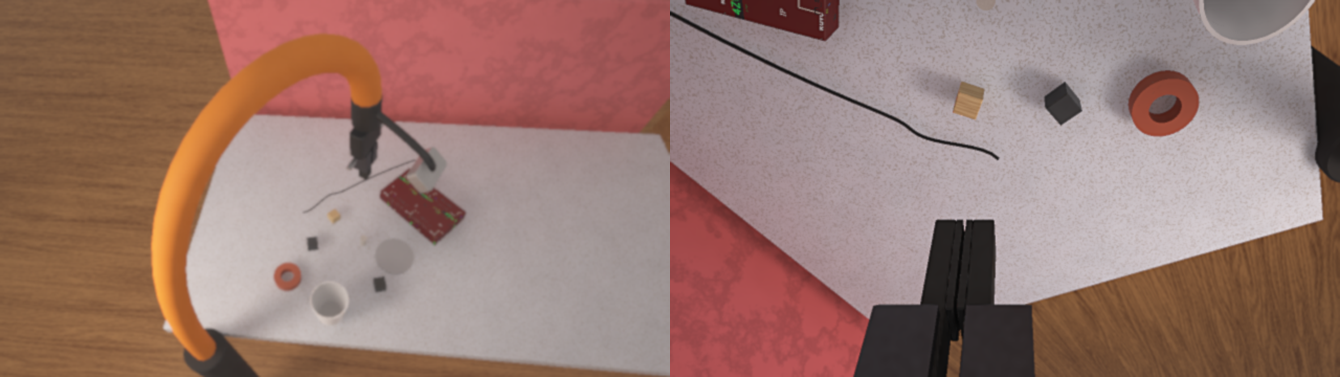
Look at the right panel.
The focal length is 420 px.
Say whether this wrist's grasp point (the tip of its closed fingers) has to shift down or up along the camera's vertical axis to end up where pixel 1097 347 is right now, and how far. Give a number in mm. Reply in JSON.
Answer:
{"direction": "down", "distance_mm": 756}

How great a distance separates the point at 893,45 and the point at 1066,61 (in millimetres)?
168

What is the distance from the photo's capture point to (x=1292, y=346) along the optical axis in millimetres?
2014

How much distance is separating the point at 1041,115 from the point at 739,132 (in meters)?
0.34

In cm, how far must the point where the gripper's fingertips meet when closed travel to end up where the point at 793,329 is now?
64.4

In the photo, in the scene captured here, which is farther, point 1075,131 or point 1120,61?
point 1075,131

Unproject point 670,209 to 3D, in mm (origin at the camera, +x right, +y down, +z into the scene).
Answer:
(-445, 29, 563)

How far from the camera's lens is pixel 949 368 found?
224.0cm

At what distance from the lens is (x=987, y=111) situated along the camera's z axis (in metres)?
0.45

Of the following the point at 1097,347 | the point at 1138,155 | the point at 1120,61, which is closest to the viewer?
the point at 1120,61

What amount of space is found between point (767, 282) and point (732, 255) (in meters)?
0.07

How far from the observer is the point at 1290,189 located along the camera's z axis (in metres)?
0.51

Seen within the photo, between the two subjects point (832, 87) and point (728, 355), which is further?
point (728, 355)

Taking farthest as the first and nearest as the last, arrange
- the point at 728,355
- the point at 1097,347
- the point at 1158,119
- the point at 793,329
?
the point at 1097,347
the point at 793,329
the point at 728,355
the point at 1158,119

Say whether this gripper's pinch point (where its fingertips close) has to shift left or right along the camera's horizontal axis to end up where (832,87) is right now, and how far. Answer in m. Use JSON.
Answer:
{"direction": "left", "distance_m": 0.165}

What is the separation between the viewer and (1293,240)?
1.55 metres

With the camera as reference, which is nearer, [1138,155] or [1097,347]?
[1138,155]

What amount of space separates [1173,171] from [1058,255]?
0.643 feet

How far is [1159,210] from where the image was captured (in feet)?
1.76

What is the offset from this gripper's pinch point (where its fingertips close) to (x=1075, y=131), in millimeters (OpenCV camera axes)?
(91, -79, 316)

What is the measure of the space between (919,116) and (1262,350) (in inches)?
88.37

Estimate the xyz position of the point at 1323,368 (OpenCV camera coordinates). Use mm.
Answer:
(1611, 907, 2138)

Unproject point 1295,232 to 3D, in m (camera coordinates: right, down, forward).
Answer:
(1.048, 0.157, 1.527)

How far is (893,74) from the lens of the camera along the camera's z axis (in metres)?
0.43

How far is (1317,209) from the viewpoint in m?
0.53

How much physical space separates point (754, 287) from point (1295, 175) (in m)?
0.75

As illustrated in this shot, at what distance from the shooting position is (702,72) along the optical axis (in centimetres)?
43.0
